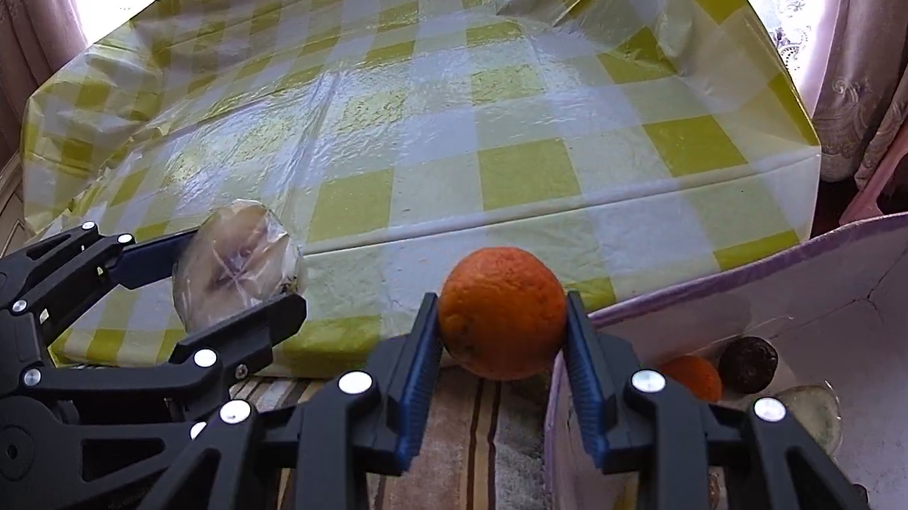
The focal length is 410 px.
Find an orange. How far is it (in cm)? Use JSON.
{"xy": [499, 302], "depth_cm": 10.0}
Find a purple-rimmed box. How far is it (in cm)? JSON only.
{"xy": [852, 281], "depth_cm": 22.3}
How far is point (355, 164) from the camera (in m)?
0.285
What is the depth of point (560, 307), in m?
0.105
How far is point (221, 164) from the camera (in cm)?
32.2
